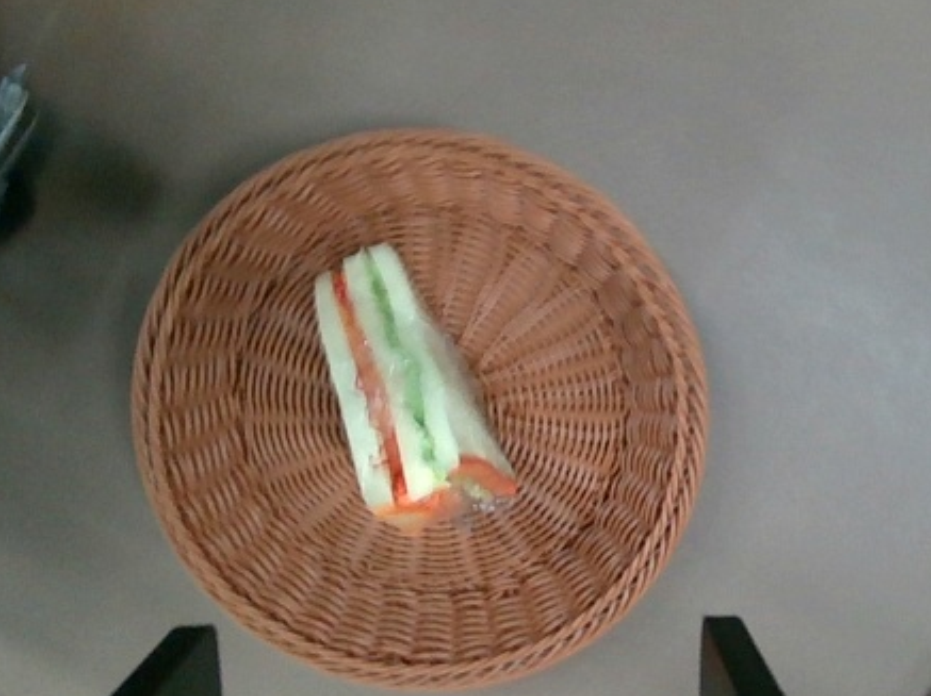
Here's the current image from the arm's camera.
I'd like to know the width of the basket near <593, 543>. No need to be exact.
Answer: approximately 29cm
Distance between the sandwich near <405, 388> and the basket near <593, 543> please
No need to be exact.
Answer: approximately 16cm
